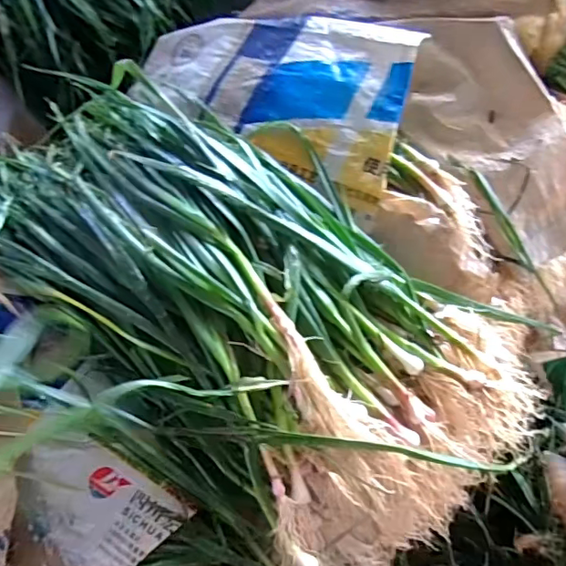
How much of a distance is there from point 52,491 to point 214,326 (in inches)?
9.92

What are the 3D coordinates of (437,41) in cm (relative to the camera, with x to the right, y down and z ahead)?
(20.7, -31.9, 72.7)

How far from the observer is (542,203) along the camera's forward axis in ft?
2.262

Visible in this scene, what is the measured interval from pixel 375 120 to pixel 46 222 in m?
0.407

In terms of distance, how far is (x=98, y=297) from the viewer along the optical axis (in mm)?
594

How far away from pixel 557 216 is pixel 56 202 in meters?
0.626

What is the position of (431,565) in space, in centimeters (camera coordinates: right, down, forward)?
(28.5, 54.3, 96.7)

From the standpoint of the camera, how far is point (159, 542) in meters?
0.538

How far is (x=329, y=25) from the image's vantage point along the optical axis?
2.523 feet

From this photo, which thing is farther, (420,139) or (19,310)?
(420,139)

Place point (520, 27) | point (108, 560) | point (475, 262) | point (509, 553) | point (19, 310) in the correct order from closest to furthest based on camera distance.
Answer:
point (19, 310) → point (108, 560) → point (475, 262) → point (520, 27) → point (509, 553)

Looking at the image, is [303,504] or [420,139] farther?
[420,139]

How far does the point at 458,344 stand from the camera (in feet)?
1.870

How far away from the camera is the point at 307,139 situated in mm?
707

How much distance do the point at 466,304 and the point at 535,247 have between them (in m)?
0.153

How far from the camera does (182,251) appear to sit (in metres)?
0.576

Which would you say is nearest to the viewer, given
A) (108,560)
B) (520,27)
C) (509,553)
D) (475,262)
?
(108,560)

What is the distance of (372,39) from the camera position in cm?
71.9

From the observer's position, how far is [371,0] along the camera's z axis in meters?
0.827

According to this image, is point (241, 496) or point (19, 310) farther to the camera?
point (241, 496)

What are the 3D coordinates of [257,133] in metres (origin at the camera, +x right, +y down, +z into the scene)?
(-0.031, -0.196, 0.739)

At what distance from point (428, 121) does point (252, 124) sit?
0.237 meters
